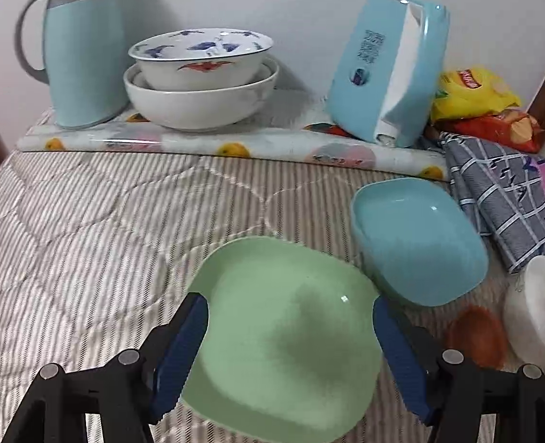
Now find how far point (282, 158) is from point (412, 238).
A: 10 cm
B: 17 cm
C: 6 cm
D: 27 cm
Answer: B
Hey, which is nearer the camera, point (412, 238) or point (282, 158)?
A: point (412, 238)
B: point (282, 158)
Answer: A
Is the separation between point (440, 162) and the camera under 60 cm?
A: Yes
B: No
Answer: A
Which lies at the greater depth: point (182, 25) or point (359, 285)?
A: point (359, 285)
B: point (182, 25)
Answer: B
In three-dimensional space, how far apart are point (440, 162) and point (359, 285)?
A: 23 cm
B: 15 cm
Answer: A
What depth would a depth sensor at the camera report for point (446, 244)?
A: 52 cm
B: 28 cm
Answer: B
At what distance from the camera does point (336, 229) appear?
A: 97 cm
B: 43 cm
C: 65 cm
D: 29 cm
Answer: D
